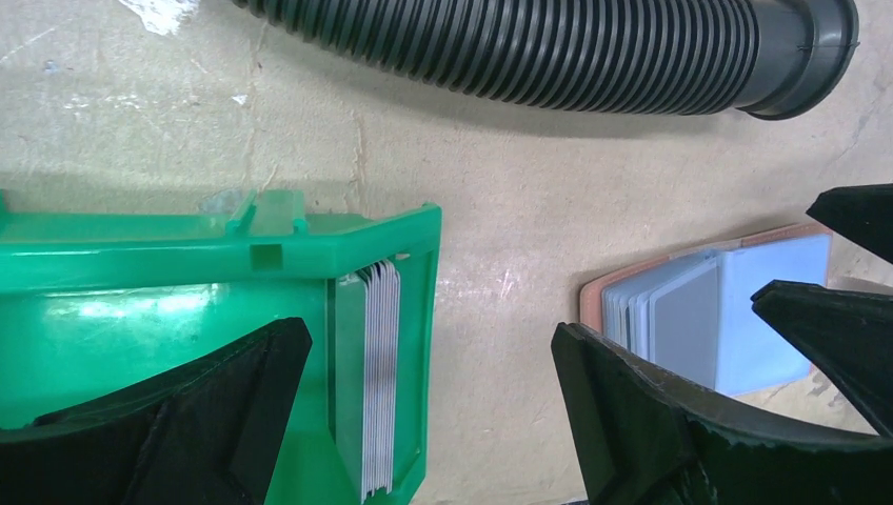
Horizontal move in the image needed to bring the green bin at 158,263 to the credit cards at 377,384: right.
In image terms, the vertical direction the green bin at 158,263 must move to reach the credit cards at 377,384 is down.
